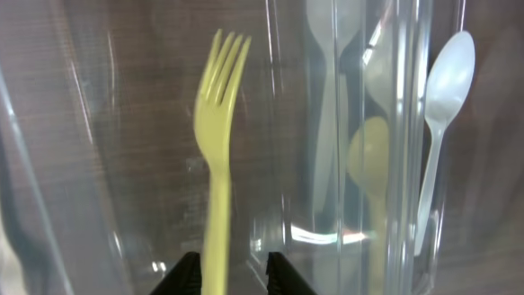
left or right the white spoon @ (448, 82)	right
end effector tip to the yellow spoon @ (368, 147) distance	6.1 in
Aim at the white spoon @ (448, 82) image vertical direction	up
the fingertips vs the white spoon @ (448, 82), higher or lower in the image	lower
